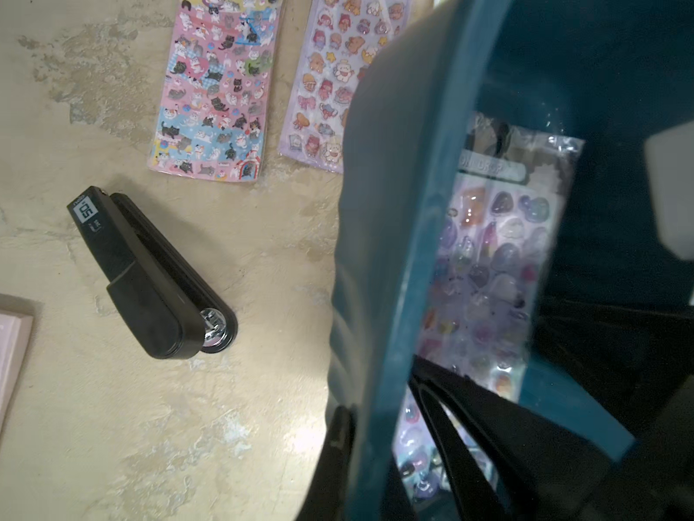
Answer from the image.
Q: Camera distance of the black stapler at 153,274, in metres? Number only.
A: 0.203
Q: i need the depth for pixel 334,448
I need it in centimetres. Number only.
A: 7.6
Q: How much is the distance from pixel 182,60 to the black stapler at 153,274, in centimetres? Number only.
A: 18.8
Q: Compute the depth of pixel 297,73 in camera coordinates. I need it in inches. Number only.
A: 10.5
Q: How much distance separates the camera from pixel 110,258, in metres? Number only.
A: 0.204
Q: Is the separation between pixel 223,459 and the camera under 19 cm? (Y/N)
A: N
